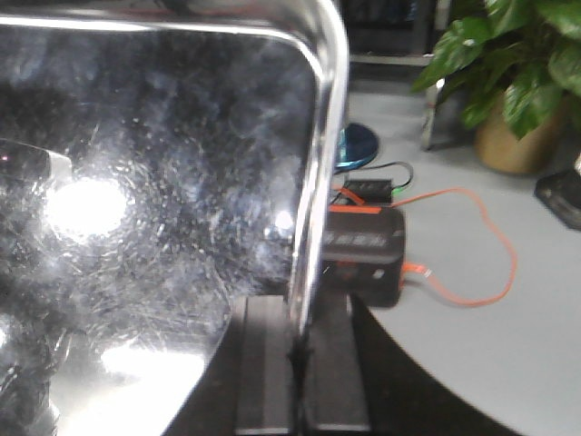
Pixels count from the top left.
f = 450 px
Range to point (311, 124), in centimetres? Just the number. 15
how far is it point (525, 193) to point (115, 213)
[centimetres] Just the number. 117
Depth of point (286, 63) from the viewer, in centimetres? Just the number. 17
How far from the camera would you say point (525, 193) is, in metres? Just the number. 1.14
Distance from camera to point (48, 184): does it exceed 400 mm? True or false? false
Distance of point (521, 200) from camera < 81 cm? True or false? false
